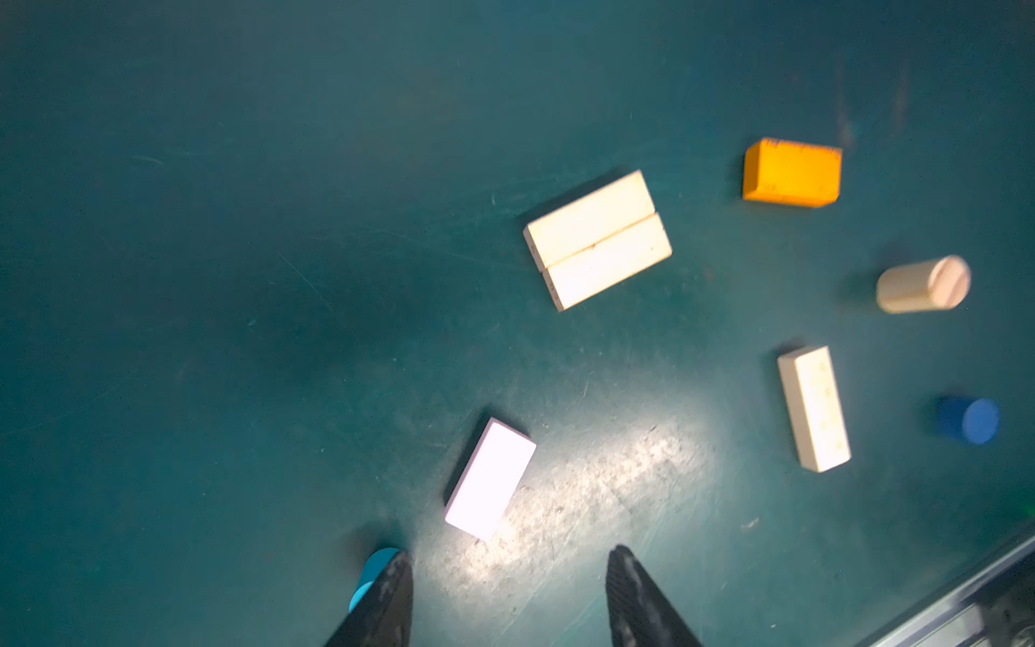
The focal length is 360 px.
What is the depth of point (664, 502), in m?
0.240
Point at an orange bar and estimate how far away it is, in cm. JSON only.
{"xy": [792, 173], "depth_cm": 22.7}
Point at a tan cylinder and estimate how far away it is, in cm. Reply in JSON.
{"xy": [922, 286], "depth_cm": 23.3}
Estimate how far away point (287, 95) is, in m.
0.198
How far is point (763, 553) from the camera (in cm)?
25.2
